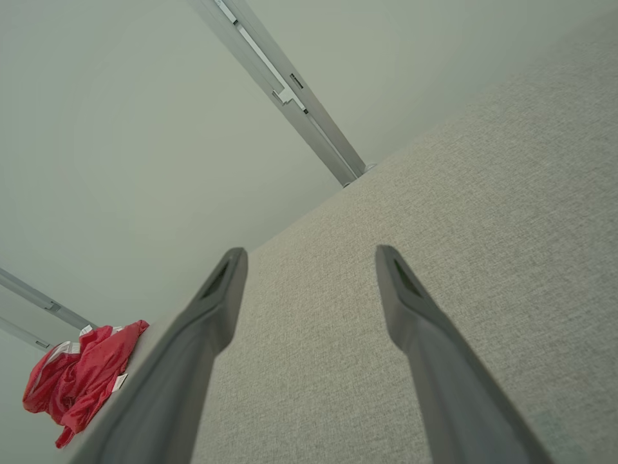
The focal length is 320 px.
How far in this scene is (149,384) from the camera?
6.2cm

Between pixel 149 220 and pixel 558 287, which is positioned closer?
pixel 558 287

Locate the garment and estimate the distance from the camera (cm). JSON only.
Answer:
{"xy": [80, 377], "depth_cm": 50.0}

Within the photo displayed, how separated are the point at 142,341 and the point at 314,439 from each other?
48.9cm

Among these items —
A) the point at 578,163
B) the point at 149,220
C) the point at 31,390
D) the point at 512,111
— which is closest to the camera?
the point at 578,163

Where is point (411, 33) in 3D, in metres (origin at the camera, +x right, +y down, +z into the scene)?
(0.194, -0.376, 0.599)

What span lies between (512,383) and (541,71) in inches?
13.47

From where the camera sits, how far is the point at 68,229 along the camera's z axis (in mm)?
848

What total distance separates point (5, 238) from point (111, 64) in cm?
64.8

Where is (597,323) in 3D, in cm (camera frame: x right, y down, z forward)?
(14.6, 4.6, 16.0)

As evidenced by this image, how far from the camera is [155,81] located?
642mm

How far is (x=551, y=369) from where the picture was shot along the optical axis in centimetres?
16.0

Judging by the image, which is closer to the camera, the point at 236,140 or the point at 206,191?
the point at 236,140

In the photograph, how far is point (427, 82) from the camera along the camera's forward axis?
0.648 meters

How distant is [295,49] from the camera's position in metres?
0.618

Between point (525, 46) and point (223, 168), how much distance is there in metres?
0.668

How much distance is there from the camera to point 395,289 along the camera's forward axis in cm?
8.9

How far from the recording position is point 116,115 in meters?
0.679
